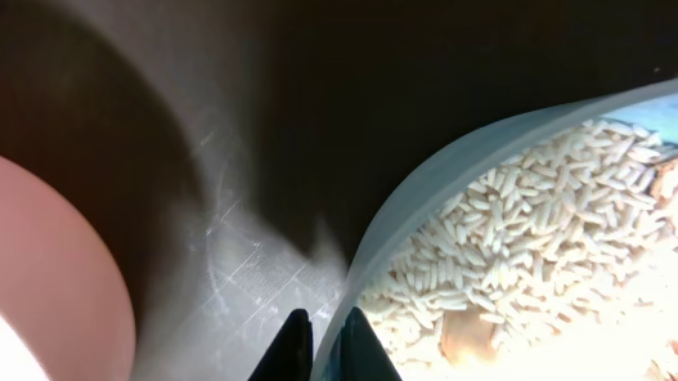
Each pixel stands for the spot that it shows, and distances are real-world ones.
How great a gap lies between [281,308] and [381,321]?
0.030 meters

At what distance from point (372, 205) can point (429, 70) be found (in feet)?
0.113

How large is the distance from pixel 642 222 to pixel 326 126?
0.240ft

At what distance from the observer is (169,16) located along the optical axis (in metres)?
0.091

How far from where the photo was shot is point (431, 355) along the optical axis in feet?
0.328

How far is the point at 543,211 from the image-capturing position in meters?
0.092

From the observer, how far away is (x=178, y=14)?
9.1 centimetres

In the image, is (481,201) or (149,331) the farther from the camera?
(149,331)

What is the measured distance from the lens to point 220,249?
10.8cm

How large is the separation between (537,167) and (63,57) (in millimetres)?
109

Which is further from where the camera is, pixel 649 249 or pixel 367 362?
pixel 649 249

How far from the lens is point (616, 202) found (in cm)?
9.2

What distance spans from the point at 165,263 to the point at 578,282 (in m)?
0.101

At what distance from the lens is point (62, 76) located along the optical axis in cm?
9.4

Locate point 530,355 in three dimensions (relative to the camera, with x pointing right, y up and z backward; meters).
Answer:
(0.046, -0.039, -0.101)

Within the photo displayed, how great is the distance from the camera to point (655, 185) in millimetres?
92

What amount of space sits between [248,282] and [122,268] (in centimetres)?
3.4

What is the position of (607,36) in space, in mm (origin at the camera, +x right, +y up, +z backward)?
(59, 34, -95)

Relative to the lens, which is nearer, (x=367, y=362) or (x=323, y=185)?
(x=367, y=362)

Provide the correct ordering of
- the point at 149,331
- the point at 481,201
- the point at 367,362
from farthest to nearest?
1. the point at 149,331
2. the point at 481,201
3. the point at 367,362

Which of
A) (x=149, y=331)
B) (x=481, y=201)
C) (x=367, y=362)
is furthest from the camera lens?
(x=149, y=331)

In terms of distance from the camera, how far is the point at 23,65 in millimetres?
93

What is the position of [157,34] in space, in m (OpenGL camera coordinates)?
(-0.041, 0.035, -0.092)
